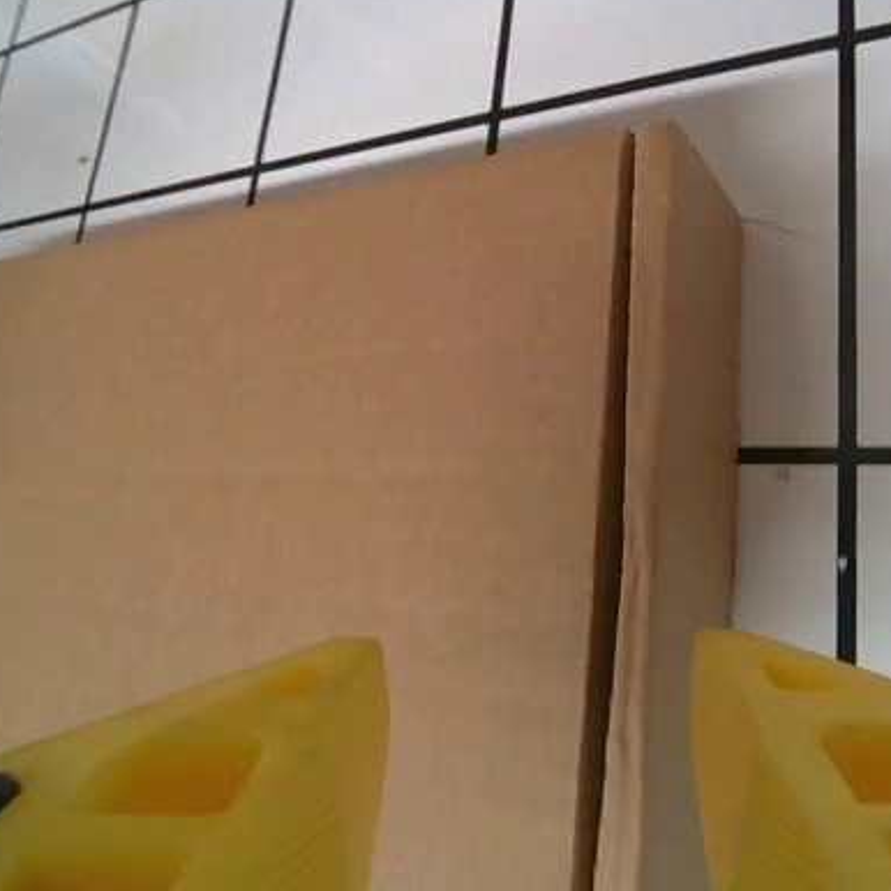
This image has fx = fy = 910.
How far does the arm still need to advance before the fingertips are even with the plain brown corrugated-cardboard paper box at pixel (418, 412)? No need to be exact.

9 cm

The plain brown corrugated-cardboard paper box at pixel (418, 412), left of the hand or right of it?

left

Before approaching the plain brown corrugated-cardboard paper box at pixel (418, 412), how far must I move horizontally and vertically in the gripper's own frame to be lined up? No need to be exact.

2 cm to the left; 2 cm down

